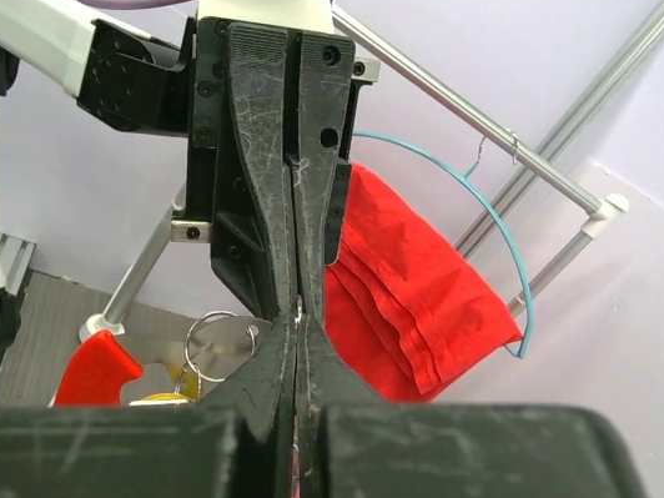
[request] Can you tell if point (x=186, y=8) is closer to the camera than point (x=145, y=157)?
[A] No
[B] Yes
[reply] B
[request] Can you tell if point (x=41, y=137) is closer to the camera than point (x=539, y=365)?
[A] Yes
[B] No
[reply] A
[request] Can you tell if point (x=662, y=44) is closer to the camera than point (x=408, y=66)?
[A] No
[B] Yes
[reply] A
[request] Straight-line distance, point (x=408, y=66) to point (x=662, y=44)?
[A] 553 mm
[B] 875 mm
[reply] A
